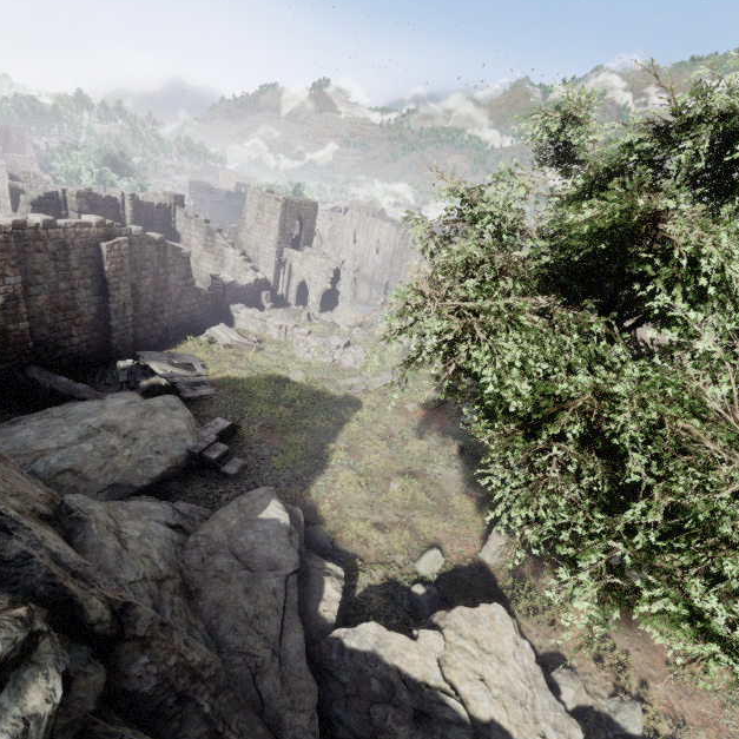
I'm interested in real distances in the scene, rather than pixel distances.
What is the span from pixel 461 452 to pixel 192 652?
551 inches

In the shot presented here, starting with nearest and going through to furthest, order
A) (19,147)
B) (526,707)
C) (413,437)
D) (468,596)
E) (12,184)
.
(526,707), (468,596), (413,437), (12,184), (19,147)

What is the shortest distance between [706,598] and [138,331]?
2569 cm

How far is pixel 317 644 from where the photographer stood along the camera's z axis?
8.10 metres

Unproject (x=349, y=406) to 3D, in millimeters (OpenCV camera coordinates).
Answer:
(-1091, 2002, 20687)

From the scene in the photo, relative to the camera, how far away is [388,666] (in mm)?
7631

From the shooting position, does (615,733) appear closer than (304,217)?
Yes

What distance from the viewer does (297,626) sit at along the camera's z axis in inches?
322

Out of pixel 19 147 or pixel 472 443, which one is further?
pixel 19 147

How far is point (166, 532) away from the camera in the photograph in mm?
9801

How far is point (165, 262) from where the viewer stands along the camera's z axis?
22658 mm

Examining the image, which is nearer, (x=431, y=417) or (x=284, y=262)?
(x=431, y=417)

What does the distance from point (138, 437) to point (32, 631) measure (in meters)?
10.6

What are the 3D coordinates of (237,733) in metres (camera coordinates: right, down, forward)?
(-1.93, 5.32, 5.51)

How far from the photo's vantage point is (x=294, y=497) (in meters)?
13.7

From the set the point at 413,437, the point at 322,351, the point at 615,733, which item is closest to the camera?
the point at 615,733

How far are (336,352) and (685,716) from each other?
22130 mm

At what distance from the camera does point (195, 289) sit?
84.4 feet

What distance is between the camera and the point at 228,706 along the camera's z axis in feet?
18.5

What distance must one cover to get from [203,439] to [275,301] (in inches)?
982

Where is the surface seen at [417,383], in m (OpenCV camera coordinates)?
(3.17, 0.92, 24.63)

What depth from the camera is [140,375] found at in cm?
1912

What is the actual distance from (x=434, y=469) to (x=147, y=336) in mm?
18873
